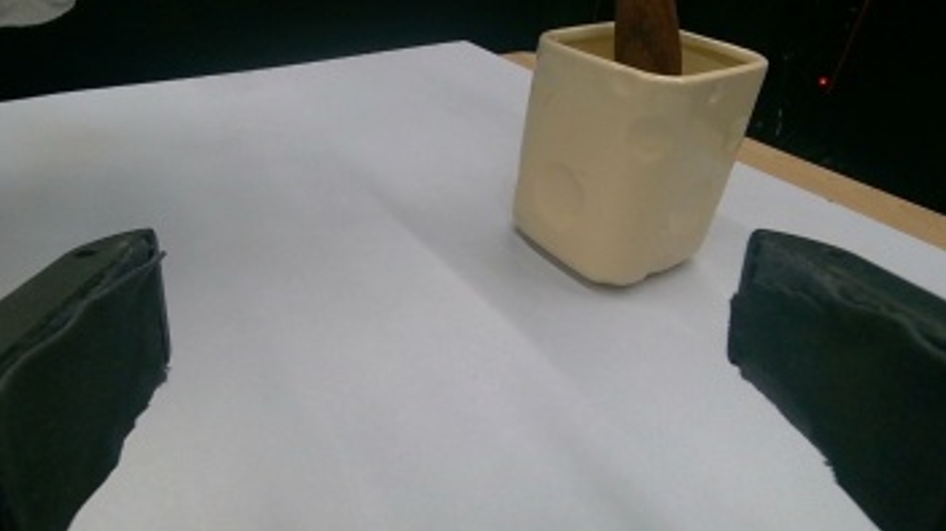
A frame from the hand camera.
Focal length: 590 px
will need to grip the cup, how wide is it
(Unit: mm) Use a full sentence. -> The real width of the cup is roughly 96mm.
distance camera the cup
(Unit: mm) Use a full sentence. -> The cup sits 242mm from the camera.
